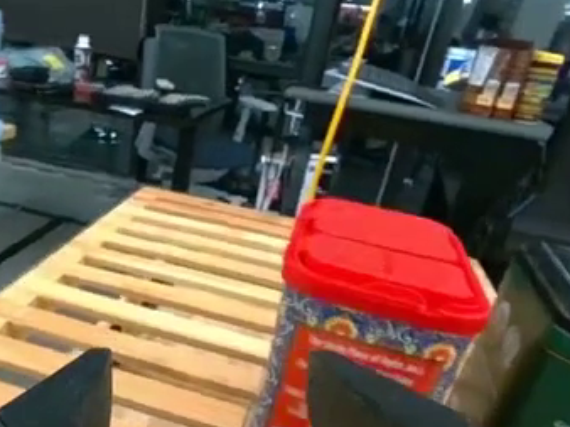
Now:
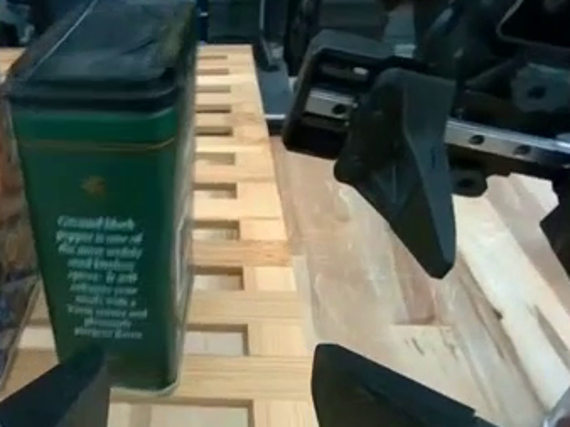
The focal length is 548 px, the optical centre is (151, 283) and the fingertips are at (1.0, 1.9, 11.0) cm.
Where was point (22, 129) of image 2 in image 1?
[566, 348]
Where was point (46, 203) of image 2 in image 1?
[549, 406]
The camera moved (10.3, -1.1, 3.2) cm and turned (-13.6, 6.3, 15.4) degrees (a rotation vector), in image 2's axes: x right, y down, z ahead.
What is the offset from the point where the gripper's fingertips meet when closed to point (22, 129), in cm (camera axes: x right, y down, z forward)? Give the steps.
In image 1: (566, 348)
Lens distortion: small
Corrected for the turn = (566, 348) rotated by (13.6, -6.3, -15.4) degrees = (472, 119)
Shift in x = 472 - 22 = 450 px
Pixels from centre = 472 - 151 = 321 px
Depth = (focal length * move right - pixels from centre * move ahead) / shift = (548 * 10.3 - 321 * 3.2) / 450 = (5644.4 - 1027.2) / 450 = 4617.2 / 450 = 10.3 cm
Right of the camera = (x - centre x) * depth / focal length = (22 - 151) * 10.3 / 548 = -2.4 cm
Down from the camera = (y - centre y) * depth / focal length = (129 - 283) * 10.3 / 548 = -2.9 cm
From the fingertips = (right, down, depth) - fingertips = (-2.4, -2.9, 10.3) - (1.0, 1.9, 11.0) = (-3.4, -4.8, -0.7) cm
Would closing now pinch that exact spot? no
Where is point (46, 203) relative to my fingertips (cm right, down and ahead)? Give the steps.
In image 1: (549, 406)
Lens distortion: small
Corrected for the turn = (549, 406) rotated by (13.6, -6.3, -15.4) degrees = (463, 178)
Shift in x = 463 - 46 = 417 px
Pixels from centre = 463 - 151 = 312 px
Depth = (focal length * move right - pixels from centre * move ahead) / shift = (548 * 10.3 - 312 * 3.2) / 417 = (5644.4 - 998.4) / 417 = 4646 / 417 = 11.1 cm
Right of the camera = (x - centre x) * depth / focal length = (46 - 151) * 11.1 / 548 = -2.1 cm
Down from the camera = (y - centre y) * depth / focal length = (203 - 283) * 11.1 / 548 = -1.6 cm
From the fingertips = (right, down, depth) - fingertips = (-2.1, -1.6, 11.1) - (1.0, 1.9, 11.0) = (-3.1, -3.5, 0.1) cm
Would closing now pinch that exact spot? no
